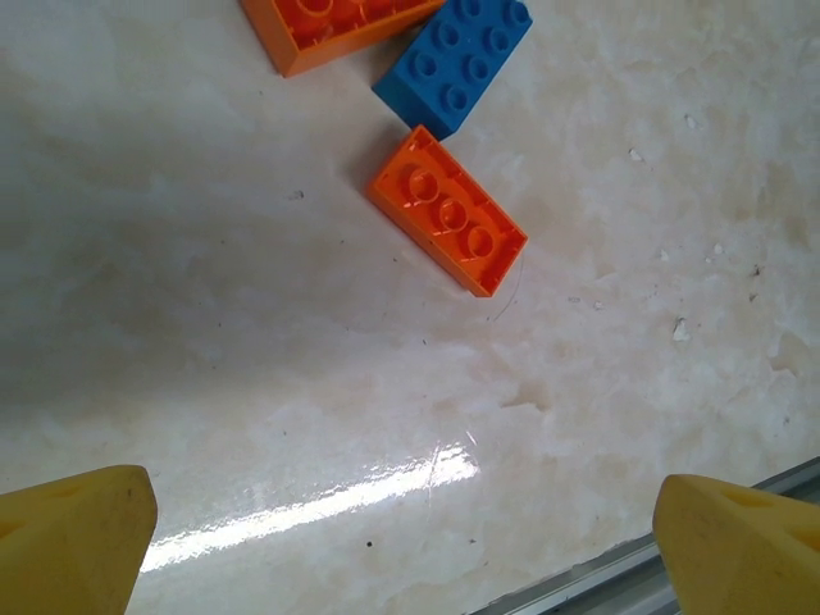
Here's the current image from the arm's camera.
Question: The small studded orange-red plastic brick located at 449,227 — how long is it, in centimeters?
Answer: roughly 6.4 cm

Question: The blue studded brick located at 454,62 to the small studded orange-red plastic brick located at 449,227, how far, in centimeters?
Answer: roughly 6.0 cm

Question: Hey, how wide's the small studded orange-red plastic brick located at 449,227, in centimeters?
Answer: roughly 3.3 cm

